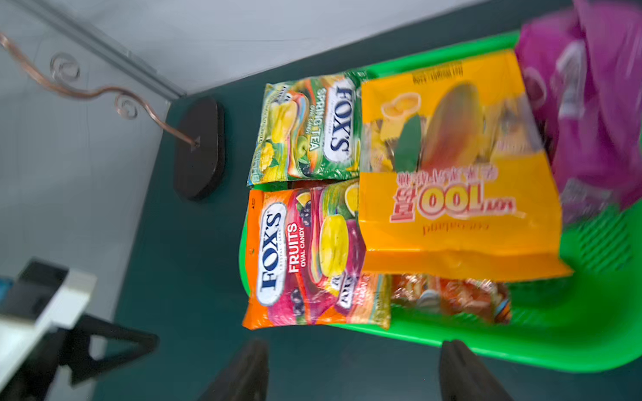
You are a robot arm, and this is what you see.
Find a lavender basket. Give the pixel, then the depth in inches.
No lavender basket in view
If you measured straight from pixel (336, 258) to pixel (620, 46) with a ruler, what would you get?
Approx. 9.9 inches
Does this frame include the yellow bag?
Yes
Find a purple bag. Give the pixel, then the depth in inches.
(588, 106), 6.7 inches
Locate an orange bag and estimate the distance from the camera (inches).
(311, 258), 11.1 inches
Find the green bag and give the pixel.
(311, 129)
